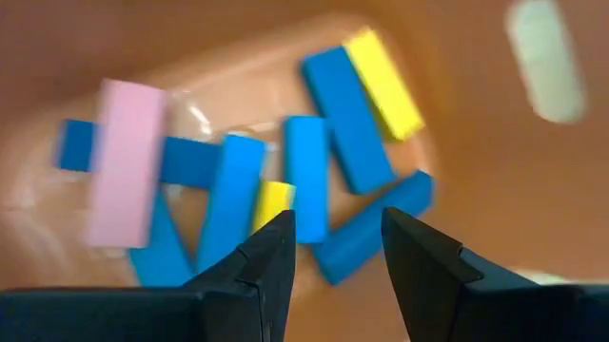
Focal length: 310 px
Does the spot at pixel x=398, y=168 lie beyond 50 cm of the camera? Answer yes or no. no
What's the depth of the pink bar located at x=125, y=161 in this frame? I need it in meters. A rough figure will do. 0.14 m
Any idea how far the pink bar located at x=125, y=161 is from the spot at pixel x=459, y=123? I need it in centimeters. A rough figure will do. 19 cm
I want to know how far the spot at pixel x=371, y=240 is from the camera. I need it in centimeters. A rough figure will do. 19 cm
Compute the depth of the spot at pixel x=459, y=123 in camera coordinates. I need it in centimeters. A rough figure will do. 20 cm
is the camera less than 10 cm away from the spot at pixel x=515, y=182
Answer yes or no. no
